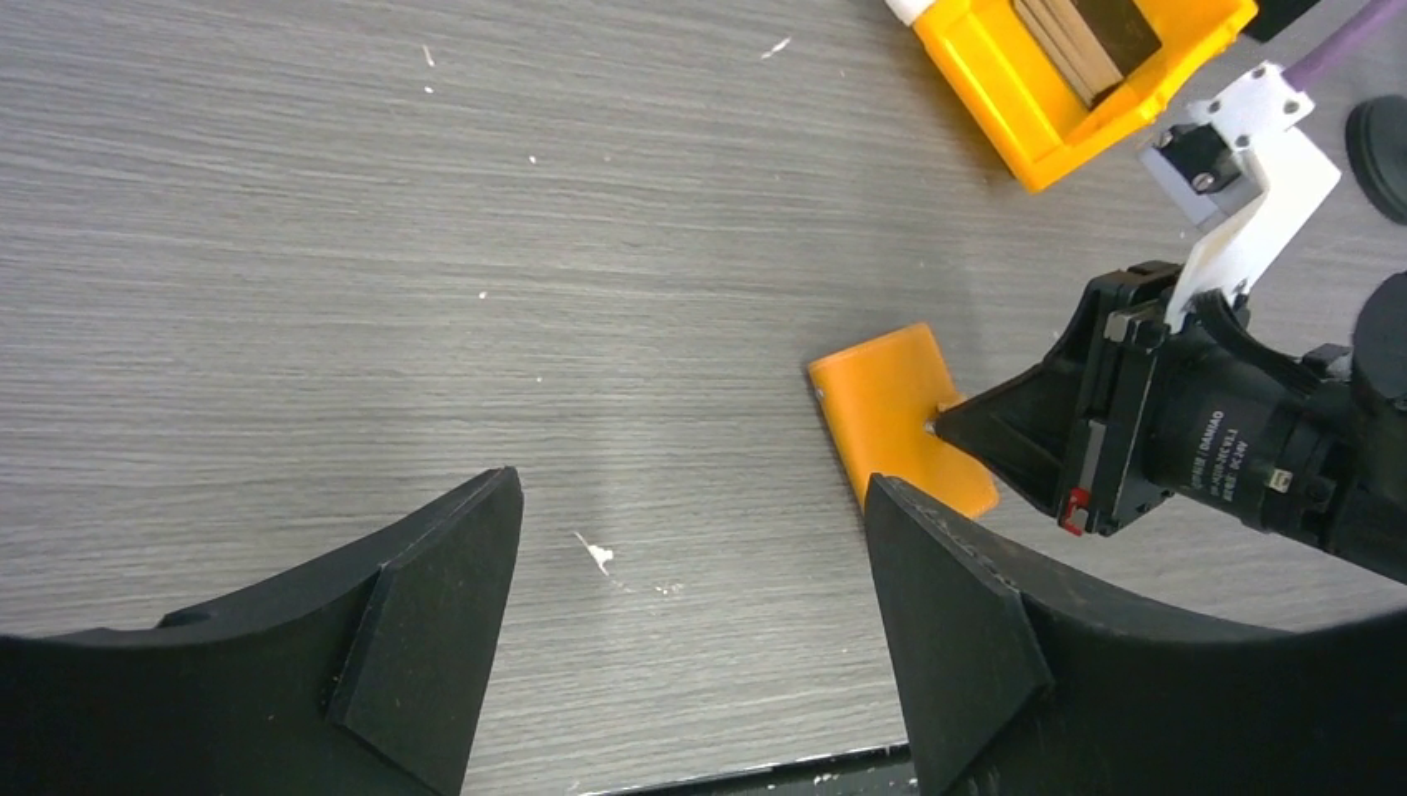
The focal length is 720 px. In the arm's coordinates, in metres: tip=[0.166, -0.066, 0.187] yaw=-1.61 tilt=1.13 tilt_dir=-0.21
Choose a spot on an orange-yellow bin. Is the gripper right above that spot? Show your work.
Orange-yellow bin: pixel (1047, 133)
Where the gripper would land: (561, 528)
Gap right in the image: about 0.252 m
Gap up in the image: about 0.217 m
Image right, in the arm's axes = (cos(yaw), sin(yaw)) = (cos(-1.61), sin(-1.61)) = (-0.039, -0.999)
Image up, in the arm's axes = (-sin(yaw), cos(yaw)) = (0.999, -0.039)
Move = gap right * image right + gap up * image up = 0.252 * (-0.039, -0.999) + 0.217 * (0.999, -0.039) = (0.207, -0.260) m
Goal = tip + move = (0.166, -0.066) + (0.207, -0.260) = (0.373, -0.326) m
Length of the move = sqrt(0.207^2 + (-0.260)^2) = 0.332 m
Lined up (within 0.02 m)? 0.332 >= 0.02, so no
